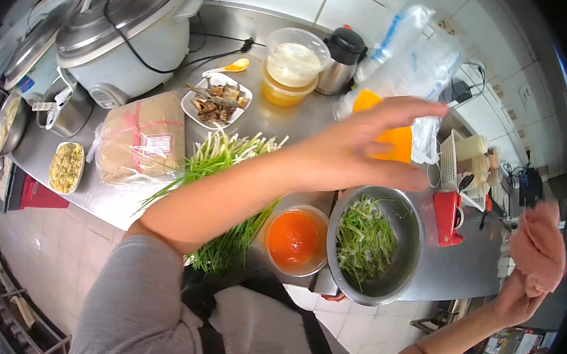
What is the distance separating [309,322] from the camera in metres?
0.266

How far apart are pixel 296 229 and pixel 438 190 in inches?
23.96

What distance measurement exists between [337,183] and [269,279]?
0.231m

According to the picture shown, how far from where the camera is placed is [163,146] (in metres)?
0.393

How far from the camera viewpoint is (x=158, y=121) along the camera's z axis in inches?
15.72

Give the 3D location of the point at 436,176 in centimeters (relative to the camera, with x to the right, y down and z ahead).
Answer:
(59.8, -1.4, 66.1)

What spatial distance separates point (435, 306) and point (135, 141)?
8.815 feet

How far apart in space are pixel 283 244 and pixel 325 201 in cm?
14.9

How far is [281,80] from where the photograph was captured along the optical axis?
457 millimetres

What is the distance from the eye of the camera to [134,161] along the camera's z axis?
0.370m

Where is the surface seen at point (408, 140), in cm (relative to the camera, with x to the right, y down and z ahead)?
(26.5, -8.0, 38.0)

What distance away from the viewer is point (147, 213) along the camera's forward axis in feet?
0.722

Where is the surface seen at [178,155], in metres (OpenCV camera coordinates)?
(-0.225, -0.051, 0.412)

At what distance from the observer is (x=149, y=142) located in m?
0.381

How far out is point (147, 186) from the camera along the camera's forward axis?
0.436 m

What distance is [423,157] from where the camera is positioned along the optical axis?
1.795 ft
